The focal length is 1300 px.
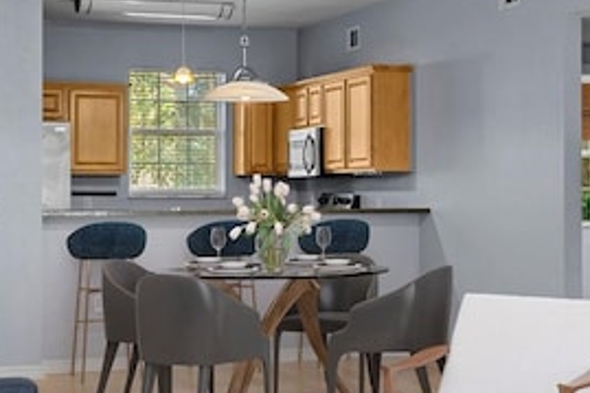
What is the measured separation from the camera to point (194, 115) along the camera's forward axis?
11957 millimetres

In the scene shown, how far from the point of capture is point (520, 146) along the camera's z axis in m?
7.88

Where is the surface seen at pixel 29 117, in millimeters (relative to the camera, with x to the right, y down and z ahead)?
(-1678, -503, 8361)

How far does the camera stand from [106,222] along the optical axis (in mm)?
8133

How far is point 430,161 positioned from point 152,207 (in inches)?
136

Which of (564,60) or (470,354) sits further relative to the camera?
(564,60)

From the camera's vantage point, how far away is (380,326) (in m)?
6.33

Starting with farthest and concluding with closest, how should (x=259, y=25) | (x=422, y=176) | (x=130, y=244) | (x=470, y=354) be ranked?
1. (x=259, y=25)
2. (x=422, y=176)
3. (x=130, y=244)
4. (x=470, y=354)

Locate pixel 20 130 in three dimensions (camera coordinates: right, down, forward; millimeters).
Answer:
(-1728, -418, 8344)

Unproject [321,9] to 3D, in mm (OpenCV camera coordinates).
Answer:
(213, -1504, 10470)

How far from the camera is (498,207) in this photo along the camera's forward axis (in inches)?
320

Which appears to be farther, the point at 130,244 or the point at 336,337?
the point at 130,244

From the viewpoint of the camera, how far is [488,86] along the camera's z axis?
8.25 meters

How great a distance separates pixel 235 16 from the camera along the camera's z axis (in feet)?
35.6

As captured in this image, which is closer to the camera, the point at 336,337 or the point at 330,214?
the point at 336,337

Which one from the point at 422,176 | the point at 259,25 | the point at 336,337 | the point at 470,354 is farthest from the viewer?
the point at 259,25

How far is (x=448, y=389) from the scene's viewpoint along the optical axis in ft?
16.8

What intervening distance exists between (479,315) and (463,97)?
3.63 metres

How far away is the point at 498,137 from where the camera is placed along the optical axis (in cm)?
813

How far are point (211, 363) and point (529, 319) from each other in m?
1.59

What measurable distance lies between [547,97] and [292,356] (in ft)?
8.59

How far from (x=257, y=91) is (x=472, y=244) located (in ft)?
6.14

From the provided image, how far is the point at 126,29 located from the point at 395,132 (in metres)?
3.25
